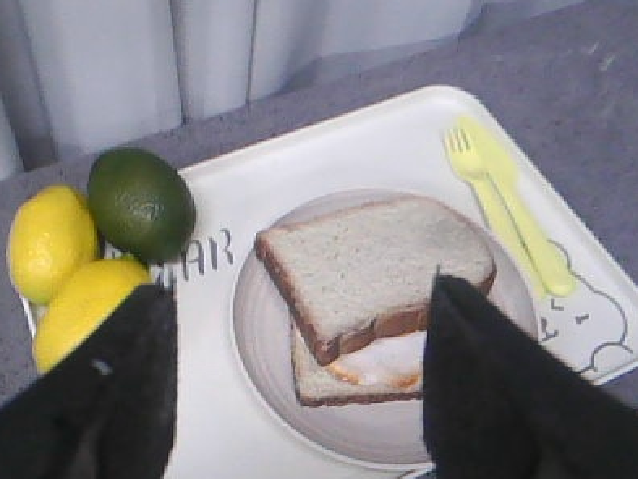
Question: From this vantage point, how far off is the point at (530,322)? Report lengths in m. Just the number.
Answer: 0.521

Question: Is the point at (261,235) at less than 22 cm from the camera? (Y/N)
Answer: N

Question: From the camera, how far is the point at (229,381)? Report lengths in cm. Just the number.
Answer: 50.2

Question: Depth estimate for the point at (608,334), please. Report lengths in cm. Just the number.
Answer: 53.8

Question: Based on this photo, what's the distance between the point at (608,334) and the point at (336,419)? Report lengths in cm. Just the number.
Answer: 19.0

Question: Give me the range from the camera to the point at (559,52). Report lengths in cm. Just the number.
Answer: 69.6

